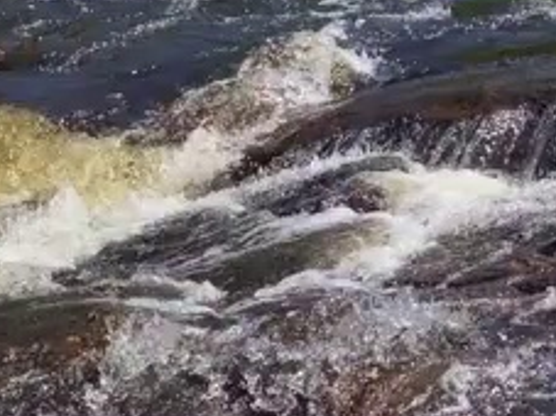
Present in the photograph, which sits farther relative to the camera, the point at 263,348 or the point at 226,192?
the point at 226,192

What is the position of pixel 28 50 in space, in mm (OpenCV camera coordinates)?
(-1960, -1246, 13997)

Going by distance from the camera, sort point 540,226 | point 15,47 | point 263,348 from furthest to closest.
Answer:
point 15,47
point 540,226
point 263,348

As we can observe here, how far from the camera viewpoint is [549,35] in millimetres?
13423

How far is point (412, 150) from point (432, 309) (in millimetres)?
2818

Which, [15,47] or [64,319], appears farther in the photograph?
[15,47]

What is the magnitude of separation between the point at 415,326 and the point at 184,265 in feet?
6.37

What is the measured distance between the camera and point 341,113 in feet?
38.9

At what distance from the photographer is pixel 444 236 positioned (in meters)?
9.85

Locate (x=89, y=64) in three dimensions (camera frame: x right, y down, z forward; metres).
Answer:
(-1.42, -1.09, 13.49)

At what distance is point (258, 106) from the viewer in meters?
12.3

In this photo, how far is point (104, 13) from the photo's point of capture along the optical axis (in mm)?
15164

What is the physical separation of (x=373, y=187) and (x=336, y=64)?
2.54 m

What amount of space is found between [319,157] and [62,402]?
3773 millimetres

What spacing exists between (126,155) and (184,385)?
3.88 m

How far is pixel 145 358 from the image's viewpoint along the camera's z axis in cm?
835

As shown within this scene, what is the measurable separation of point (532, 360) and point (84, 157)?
449 centimetres

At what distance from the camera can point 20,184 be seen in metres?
11.6

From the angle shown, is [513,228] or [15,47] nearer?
[513,228]

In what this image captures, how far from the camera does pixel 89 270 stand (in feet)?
33.1

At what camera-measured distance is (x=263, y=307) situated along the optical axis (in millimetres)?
8860

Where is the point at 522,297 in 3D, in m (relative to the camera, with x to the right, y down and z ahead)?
(1.18, 0.44, 8.85)

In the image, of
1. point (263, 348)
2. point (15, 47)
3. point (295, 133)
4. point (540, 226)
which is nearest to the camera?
point (263, 348)
